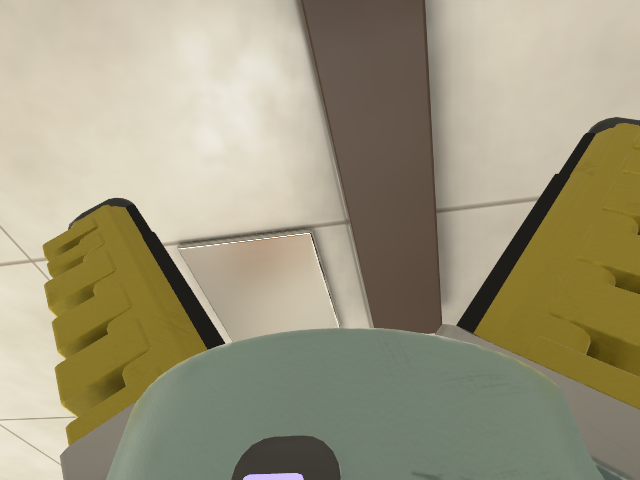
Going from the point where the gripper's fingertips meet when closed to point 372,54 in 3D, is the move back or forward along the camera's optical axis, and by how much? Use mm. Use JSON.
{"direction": "forward", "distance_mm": 108}

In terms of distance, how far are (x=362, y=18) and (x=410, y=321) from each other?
249 mm

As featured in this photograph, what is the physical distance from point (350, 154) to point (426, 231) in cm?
8.3

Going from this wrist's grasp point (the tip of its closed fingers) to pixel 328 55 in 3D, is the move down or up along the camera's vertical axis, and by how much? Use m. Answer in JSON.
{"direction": "up", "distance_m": 0.090}

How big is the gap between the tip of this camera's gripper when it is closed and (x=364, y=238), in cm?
19.6

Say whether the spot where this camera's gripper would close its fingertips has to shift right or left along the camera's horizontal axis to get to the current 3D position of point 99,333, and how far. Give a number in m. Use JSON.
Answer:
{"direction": "left", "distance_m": 0.049}

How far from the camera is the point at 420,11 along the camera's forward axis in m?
0.21

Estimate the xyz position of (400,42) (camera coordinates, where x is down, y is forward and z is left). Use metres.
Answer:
(-0.102, 0.221, -0.042)

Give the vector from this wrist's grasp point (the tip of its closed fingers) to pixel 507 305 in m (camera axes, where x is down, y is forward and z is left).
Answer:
(0.019, -0.052, -0.021)

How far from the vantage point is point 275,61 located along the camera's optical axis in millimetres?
261

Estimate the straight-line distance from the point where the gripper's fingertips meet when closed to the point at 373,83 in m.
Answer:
0.14

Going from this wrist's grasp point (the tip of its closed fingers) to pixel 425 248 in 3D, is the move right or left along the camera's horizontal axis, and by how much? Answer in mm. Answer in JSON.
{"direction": "right", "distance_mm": 70}

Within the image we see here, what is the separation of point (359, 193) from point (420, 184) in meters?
0.04

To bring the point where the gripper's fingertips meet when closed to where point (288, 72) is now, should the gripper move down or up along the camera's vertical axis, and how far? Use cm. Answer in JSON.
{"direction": "up", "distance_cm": 9.5}

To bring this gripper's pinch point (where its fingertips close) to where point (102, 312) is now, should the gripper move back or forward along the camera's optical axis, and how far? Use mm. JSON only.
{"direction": "back", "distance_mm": 36}

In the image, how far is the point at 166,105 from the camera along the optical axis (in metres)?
0.29

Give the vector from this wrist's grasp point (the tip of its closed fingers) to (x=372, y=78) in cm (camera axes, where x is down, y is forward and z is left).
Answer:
(-8.0, 11.6, -2.1)

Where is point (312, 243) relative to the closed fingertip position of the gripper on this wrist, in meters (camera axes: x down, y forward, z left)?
(0.012, 0.234, 0.014)

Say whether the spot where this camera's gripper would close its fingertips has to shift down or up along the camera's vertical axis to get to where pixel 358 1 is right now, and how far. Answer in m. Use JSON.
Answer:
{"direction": "up", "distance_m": 0.108}

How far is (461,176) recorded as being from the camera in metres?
0.31
